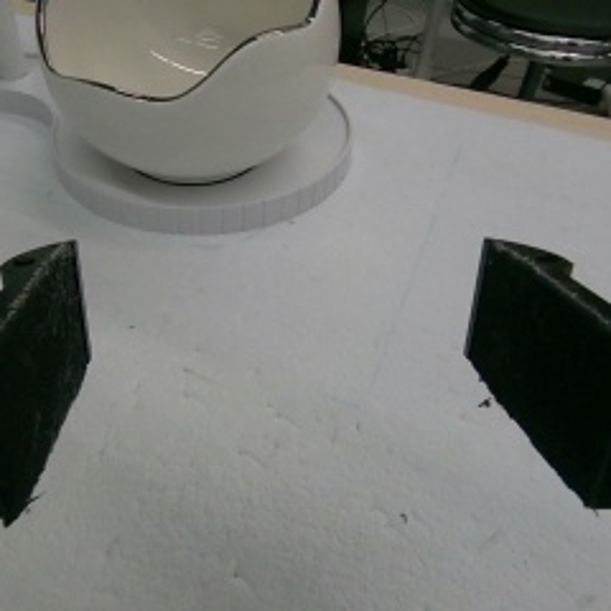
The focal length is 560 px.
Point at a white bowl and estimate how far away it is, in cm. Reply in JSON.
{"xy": [184, 103], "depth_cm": 20.9}
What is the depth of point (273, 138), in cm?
23.9
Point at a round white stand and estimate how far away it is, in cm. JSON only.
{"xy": [266, 197], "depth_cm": 26.2}
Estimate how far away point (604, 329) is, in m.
0.078
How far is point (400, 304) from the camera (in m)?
0.231
